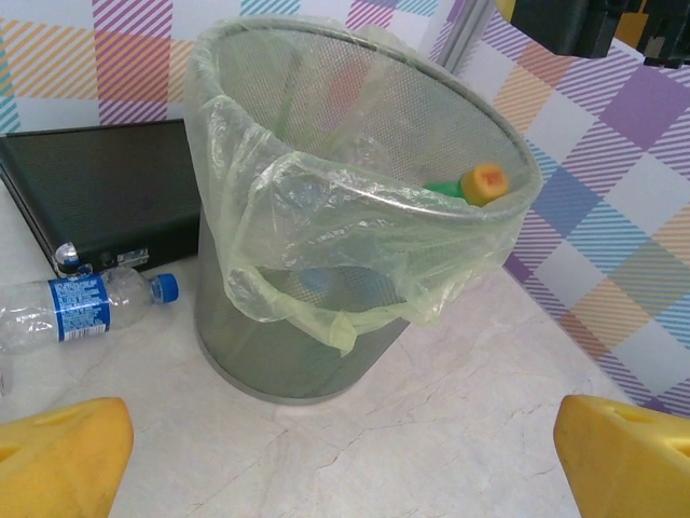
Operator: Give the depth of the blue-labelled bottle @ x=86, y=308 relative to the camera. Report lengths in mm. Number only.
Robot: 373
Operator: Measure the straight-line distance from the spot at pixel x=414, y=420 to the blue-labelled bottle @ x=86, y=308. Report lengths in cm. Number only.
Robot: 34.6
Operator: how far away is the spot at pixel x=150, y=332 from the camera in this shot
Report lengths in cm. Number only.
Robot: 43.1
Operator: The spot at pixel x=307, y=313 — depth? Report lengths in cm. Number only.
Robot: 28.5
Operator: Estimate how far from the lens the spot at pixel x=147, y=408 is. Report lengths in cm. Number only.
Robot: 37.9
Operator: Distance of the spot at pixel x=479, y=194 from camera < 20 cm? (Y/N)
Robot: N
